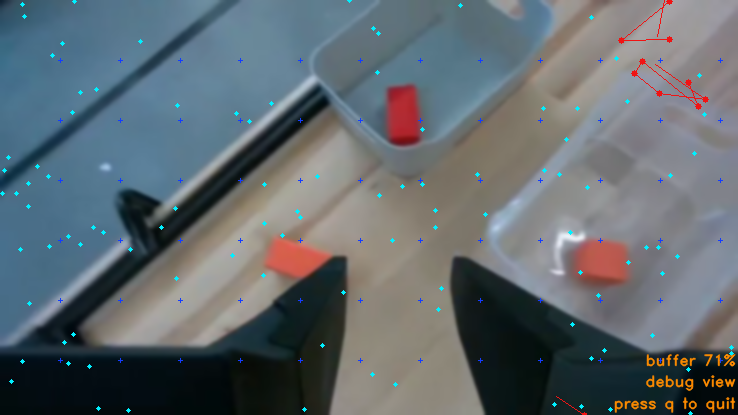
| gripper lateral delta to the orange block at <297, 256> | left 77 mm |
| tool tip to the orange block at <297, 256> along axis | 206 mm |
